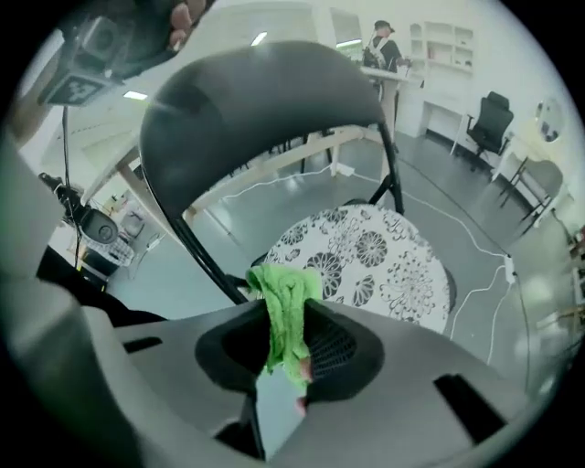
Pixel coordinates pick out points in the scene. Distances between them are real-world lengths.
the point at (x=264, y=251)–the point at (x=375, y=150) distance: 1594 mm
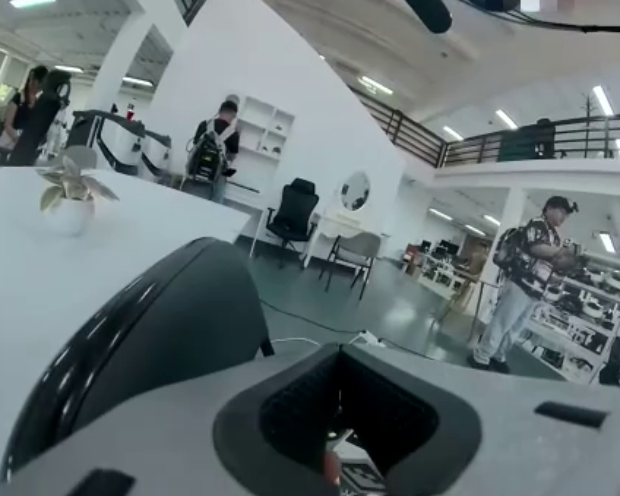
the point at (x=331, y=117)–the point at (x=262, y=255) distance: 2115 mm
